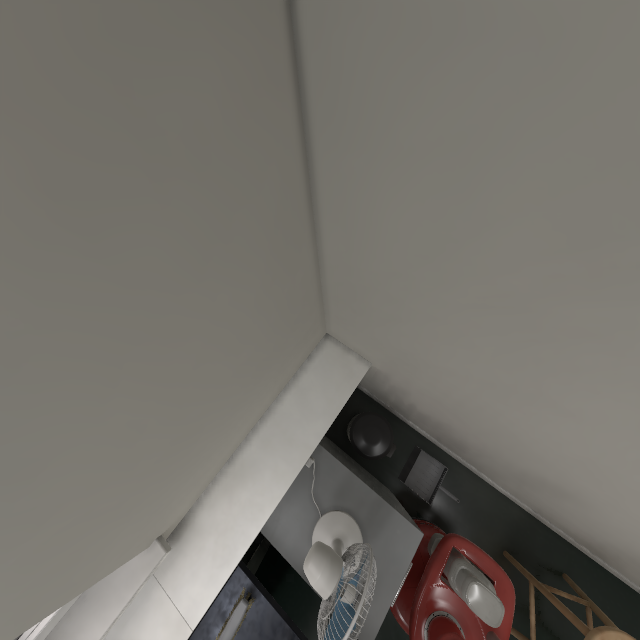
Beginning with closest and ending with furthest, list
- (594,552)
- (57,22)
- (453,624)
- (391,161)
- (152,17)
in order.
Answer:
(57,22), (152,17), (391,161), (453,624), (594,552)

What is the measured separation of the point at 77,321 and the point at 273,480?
925 mm

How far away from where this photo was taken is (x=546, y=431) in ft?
1.895

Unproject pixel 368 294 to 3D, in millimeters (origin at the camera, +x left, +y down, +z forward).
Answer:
(-126, -66, 600)

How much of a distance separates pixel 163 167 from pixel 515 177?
1.158 ft

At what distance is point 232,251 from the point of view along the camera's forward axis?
358 mm

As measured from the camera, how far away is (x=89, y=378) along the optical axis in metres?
0.282

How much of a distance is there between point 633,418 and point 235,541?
1.147m

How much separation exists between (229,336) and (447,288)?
1.408 feet

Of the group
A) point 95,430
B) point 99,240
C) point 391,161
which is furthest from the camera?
point 95,430

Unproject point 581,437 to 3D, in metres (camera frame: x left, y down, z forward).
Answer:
(-0.575, 0.258, 0.506)

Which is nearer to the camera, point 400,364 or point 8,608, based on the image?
point 8,608

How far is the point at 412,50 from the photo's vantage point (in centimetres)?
21.0

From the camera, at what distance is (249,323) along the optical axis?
51.2 centimetres

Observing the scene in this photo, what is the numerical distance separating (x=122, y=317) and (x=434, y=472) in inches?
74.27

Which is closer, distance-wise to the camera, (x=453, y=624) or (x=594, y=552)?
(x=453, y=624)

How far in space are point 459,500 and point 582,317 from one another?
65.03 inches

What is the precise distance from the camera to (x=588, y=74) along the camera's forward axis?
0.542ft

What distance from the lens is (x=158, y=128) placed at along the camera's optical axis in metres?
0.208

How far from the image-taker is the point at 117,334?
11.04 inches

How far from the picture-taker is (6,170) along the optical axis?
15.6 cm

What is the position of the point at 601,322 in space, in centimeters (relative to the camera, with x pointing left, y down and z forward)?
(-35.7, 0.3, 29.2)

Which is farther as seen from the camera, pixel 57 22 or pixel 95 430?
pixel 95 430
